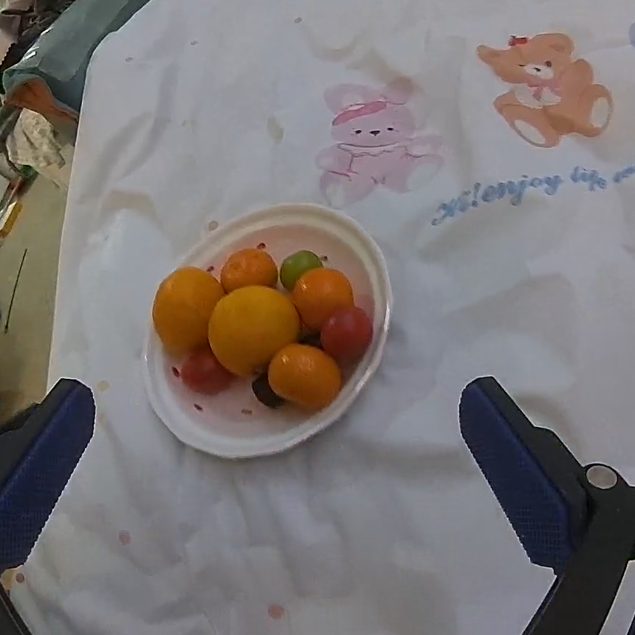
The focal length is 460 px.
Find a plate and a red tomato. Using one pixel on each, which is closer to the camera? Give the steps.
Plate: pixel (227, 424), depth: about 29.8 cm
Red tomato: pixel (345, 334), depth: about 26.7 cm
Compare the depths: 26.7 < 29.8
Closer to the camera: red tomato
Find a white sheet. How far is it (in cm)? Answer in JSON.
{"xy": [382, 554], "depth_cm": 20.4}
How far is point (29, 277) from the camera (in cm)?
172.3
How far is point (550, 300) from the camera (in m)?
0.225
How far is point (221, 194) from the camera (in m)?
0.428
